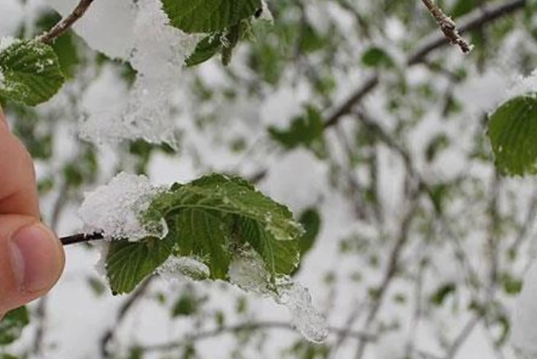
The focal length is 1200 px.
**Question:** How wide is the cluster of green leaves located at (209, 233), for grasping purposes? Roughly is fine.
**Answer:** 1 inch.

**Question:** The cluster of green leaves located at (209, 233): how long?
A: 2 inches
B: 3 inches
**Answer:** A

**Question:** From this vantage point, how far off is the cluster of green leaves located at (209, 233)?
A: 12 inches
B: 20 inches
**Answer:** A

